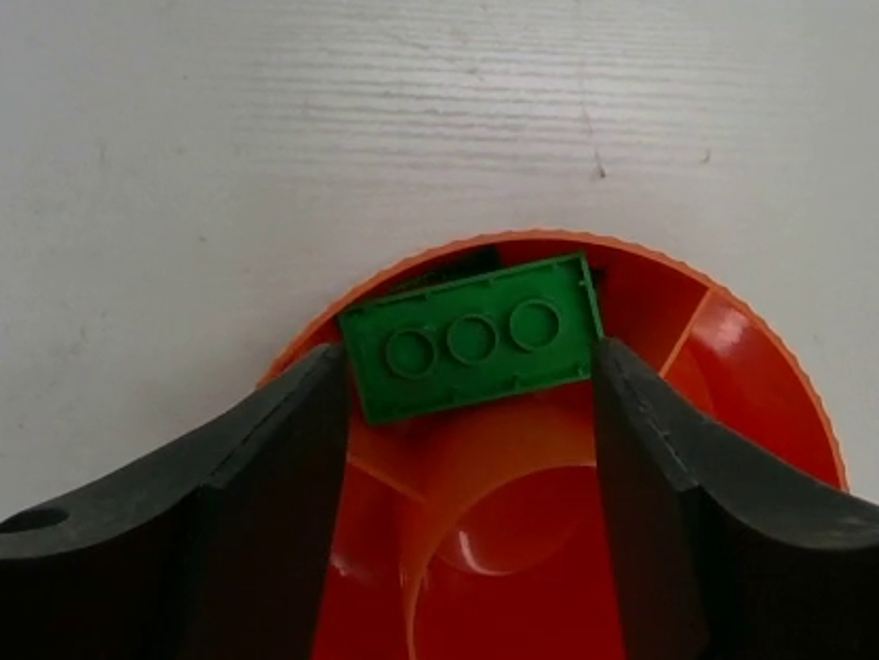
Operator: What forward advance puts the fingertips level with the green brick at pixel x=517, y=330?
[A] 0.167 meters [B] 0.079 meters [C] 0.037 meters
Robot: C
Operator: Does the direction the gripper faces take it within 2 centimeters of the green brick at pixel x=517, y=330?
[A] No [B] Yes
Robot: A
